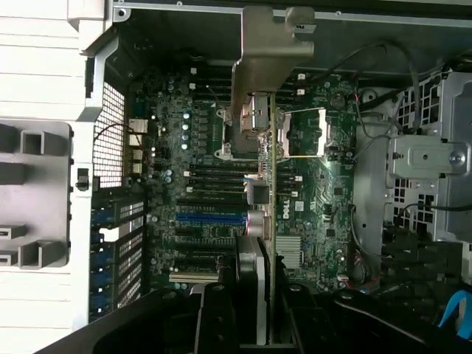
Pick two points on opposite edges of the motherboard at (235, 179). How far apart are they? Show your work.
Real span ≈ 29.7 cm
Edge pixels: (136, 179), (353, 180)
Span in pixels = √((353 − 136)² + (180 − 179)²) = 217 px
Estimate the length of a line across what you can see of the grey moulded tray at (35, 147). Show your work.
Real span ≈ 20.4 cm
Edge pixels: (35, 121), (35, 268)
Span in pixels = 268 − 121 = 147 px
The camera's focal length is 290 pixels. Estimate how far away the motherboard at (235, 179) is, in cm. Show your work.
Distance = focal length × real span / span in pixels = 290 × 29.7 / 217 = 39.7 cm
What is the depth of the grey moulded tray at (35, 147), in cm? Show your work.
Distance = focal length × real span / span in pixels = 290 × 20.4 / 147 = 40.2 cm
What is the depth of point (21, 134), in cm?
36.8
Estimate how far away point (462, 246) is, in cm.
33.1
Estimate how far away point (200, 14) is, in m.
0.255
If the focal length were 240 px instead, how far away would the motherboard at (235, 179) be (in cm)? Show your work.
Distance = focal length × real span / span in pixels = 240 × 29.7 / 217 = 32.8 cm
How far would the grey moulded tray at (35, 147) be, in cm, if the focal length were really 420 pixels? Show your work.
Distance = focal length × real span / span in pixels = 420 × 20.4 / 147 = 58.3 cm
